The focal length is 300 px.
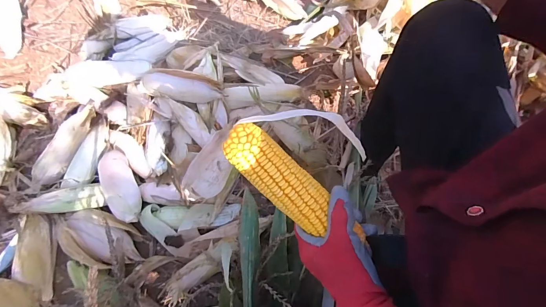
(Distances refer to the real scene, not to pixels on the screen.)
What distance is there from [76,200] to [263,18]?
2.672 feet

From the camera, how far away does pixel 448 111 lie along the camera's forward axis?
529mm

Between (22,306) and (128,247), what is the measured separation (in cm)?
20.7

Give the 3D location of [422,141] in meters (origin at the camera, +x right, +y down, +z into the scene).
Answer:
(0.286, -0.023, 0.577)

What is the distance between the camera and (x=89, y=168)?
2.523 feet

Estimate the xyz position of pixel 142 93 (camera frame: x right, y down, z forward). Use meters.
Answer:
(-0.365, -0.168, 0.840)

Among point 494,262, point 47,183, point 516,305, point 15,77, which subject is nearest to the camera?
point 516,305

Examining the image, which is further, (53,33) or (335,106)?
(53,33)

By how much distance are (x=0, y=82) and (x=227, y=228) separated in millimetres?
931

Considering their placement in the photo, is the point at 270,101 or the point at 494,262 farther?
the point at 270,101

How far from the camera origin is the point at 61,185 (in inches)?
27.92

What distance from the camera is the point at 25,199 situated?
663 millimetres

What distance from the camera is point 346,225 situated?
0.309m

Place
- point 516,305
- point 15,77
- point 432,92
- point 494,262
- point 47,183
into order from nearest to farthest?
point 516,305, point 494,262, point 432,92, point 47,183, point 15,77

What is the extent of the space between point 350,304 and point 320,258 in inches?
2.02

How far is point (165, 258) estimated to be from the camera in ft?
2.171

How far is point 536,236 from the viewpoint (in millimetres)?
183

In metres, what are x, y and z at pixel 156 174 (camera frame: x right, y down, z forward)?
(-0.280, 0.051, 0.723)

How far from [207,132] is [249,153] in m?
0.458

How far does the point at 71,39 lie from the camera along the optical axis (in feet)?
3.487

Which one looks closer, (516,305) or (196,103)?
(516,305)

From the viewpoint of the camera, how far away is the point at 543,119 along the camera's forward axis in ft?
0.827

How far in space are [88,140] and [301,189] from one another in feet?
2.276
